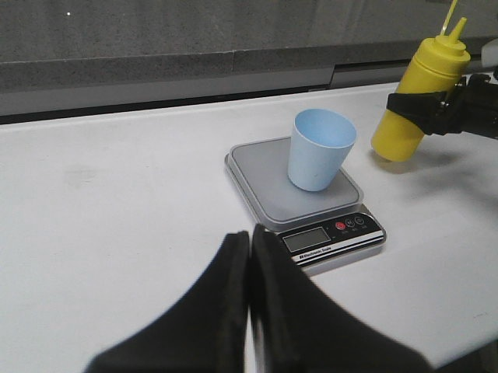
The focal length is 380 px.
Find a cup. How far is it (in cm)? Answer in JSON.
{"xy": [324, 135], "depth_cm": 47.9}
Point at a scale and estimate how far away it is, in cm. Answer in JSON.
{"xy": [327, 229], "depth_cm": 45.8}
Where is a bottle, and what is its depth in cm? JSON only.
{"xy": [440, 61], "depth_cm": 45.6}
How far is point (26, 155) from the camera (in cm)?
51.2
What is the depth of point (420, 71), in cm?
47.5
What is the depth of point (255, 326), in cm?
10.3
